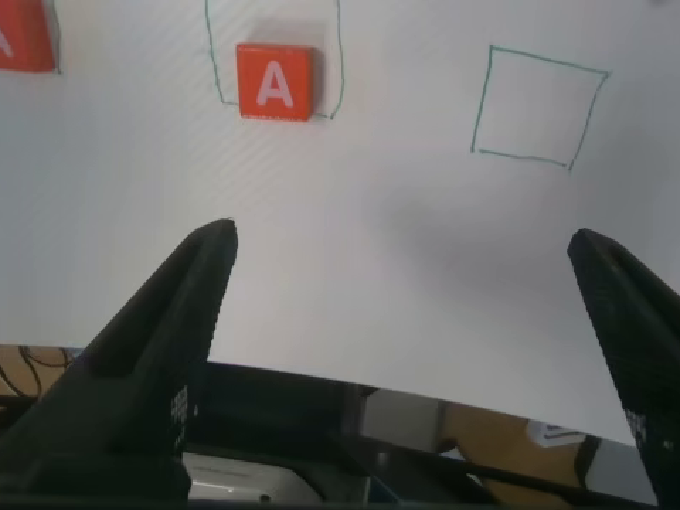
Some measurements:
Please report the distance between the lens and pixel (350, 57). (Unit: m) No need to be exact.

0.20

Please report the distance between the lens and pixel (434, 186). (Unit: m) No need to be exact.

0.22

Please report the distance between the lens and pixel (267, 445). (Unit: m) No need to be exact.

0.34

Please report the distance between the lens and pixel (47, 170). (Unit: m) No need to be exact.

0.24

